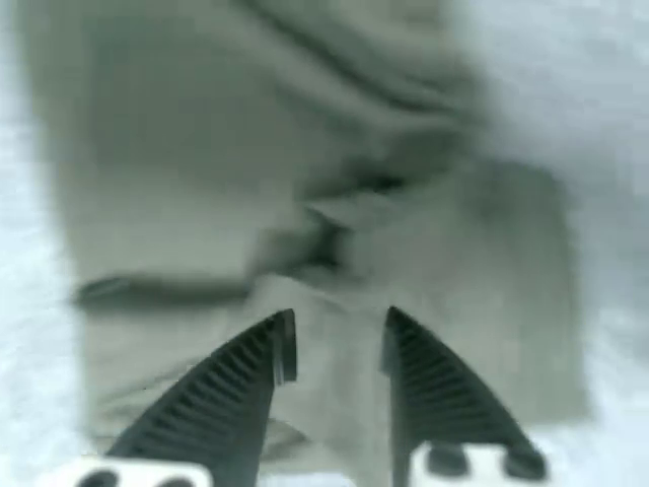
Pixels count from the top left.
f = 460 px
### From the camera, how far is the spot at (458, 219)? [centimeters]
16.7 centimeters

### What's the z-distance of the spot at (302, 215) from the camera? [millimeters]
173 millimeters

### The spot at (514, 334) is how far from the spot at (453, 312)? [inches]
1.0 inches

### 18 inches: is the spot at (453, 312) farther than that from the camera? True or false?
false

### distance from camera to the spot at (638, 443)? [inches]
7.7 inches

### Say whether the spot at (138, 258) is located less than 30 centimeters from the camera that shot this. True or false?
true

